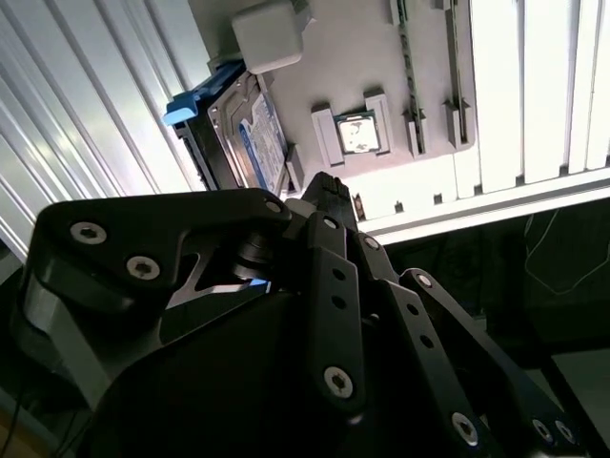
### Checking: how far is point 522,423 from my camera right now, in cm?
8.0 centimetres

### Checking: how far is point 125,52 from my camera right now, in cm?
32.5 centimetres

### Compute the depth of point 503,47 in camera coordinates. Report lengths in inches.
12.1 inches

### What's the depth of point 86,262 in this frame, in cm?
6.7 centimetres

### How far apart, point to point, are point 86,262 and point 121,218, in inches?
0.6 inches

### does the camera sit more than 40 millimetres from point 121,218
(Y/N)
Y

